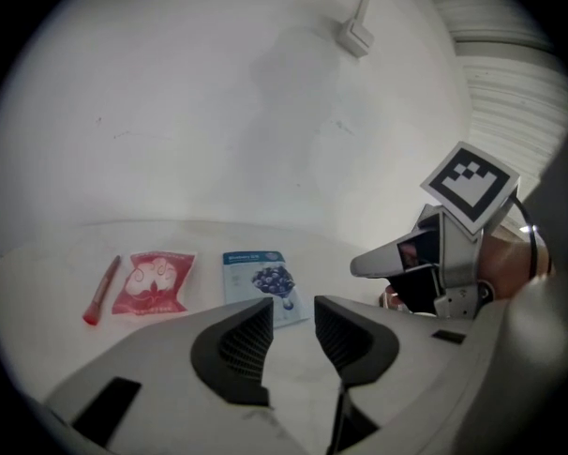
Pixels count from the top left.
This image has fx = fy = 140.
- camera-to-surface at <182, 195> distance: 26.5 centimetres
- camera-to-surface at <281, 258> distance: 27.6 centimetres
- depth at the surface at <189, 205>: 28.1 centimetres
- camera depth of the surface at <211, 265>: 21.0 centimetres
